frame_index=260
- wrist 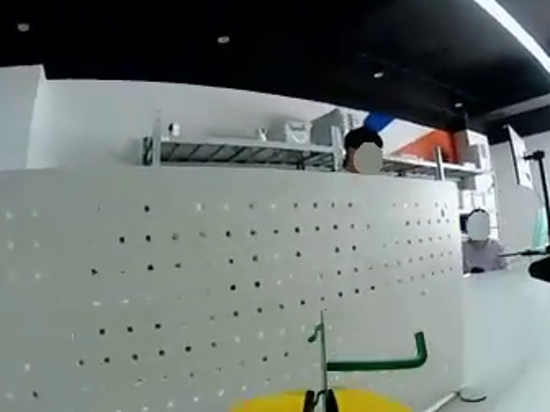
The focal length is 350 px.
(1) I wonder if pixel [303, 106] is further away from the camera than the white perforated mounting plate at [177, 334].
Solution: Yes
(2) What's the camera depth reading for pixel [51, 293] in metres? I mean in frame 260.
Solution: It's 0.24 meters away.
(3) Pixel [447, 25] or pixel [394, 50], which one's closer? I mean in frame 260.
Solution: The nearer one is pixel [447, 25].
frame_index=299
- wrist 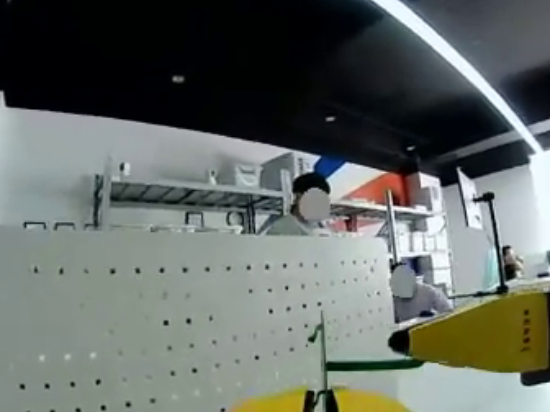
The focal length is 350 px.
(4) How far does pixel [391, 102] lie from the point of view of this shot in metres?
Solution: It's roughly 3.49 meters from the lens.
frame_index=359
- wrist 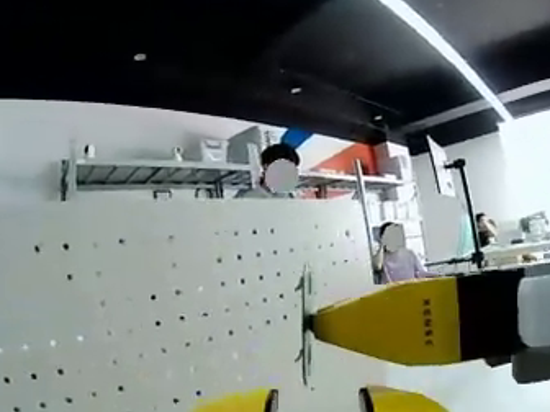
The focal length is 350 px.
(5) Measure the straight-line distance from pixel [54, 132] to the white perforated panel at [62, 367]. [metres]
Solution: The distance is about 2.76 meters.
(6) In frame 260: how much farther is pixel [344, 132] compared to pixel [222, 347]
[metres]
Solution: I'd say 2.72 meters.
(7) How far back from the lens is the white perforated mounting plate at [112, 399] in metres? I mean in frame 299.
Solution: Depth: 0.26 meters.
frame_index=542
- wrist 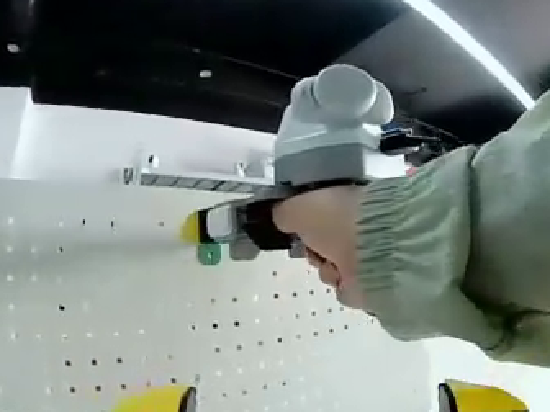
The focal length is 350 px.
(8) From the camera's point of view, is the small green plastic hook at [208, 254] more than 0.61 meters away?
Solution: No
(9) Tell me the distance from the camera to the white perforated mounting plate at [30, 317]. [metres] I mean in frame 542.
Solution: It's roughly 0.24 meters from the lens.
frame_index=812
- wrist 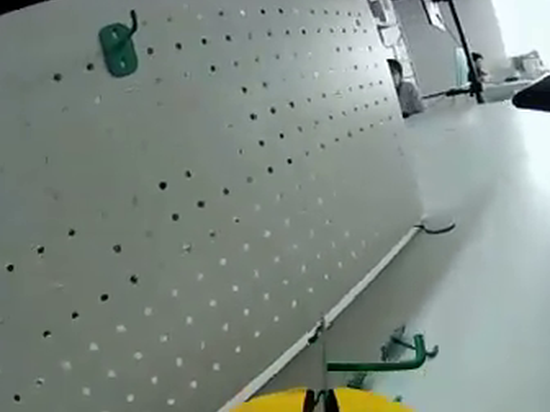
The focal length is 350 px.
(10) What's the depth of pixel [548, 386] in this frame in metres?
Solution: Roughly 0.17 meters.
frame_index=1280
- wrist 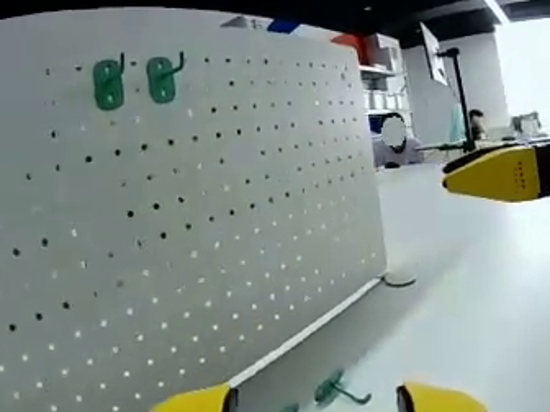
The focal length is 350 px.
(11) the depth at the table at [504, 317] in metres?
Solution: The table at [504, 317] sits about 0.33 meters away.
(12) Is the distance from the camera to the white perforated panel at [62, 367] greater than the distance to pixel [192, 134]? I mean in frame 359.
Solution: No
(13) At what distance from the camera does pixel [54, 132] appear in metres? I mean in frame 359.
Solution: Its depth is about 2.35 meters.
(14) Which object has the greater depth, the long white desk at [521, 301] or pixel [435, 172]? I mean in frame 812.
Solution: I'd go with pixel [435, 172].
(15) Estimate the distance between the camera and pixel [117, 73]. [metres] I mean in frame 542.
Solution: Depth: 2.50 meters.
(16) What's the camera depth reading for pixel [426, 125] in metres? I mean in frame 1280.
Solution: Around 4.90 meters.
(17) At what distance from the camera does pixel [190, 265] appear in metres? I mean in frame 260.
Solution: Depth: 0.31 meters.
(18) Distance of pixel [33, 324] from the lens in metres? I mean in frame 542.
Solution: 0.24 meters or so.
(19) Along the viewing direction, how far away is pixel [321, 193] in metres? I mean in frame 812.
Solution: I'd say 0.36 meters.
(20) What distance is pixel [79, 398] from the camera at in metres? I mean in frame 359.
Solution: It's 0.23 meters away.
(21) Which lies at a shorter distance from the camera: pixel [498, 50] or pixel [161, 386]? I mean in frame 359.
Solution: Looks like pixel [161, 386].
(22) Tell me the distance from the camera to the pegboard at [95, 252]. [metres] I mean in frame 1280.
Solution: Around 0.25 meters.
